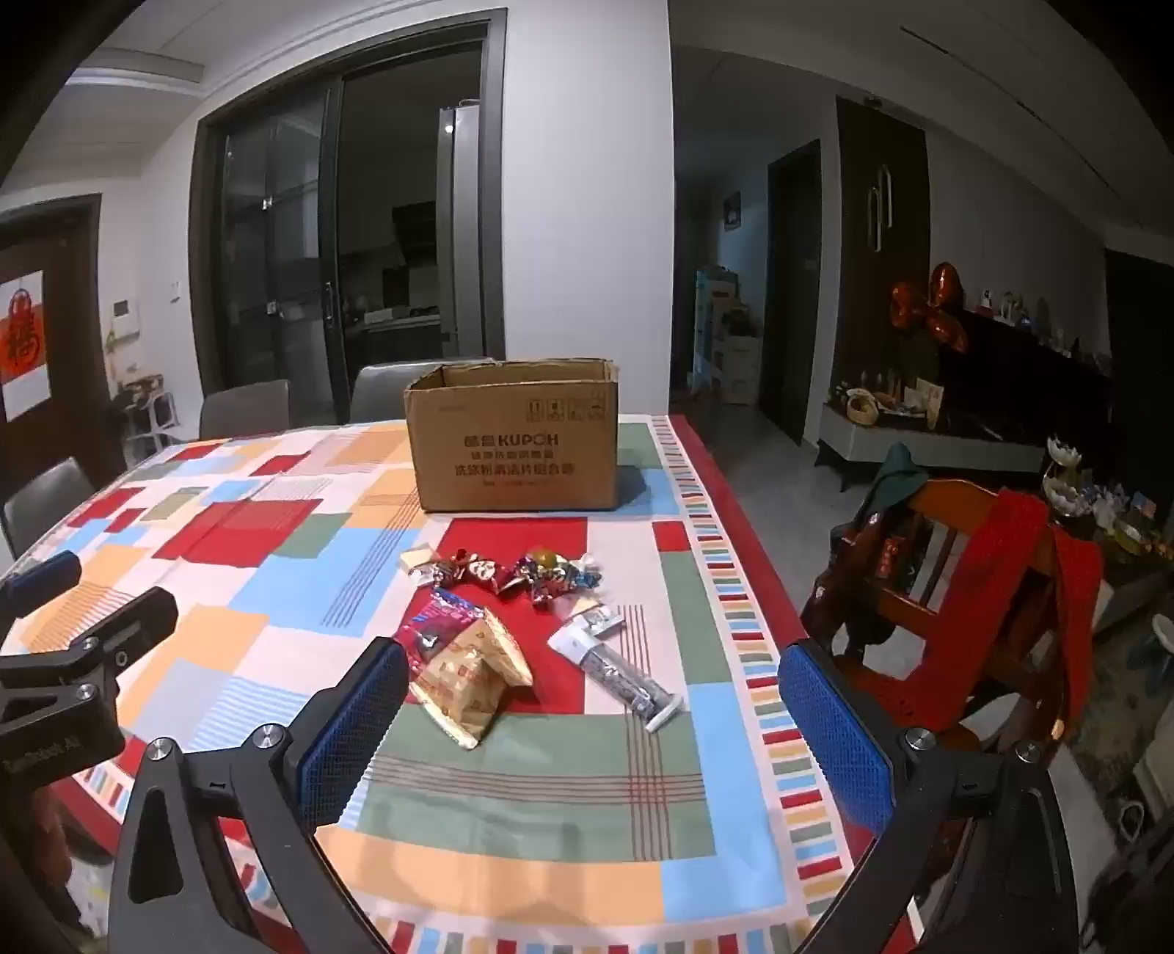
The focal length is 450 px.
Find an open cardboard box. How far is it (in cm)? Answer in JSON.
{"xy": [513, 439], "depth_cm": 47.3}
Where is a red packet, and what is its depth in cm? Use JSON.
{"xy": [439, 624], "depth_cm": 31.7}
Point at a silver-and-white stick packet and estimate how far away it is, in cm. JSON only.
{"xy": [624, 664], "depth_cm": 29.5}
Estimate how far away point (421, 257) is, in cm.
324.1
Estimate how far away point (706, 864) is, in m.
0.179
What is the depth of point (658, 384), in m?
1.589
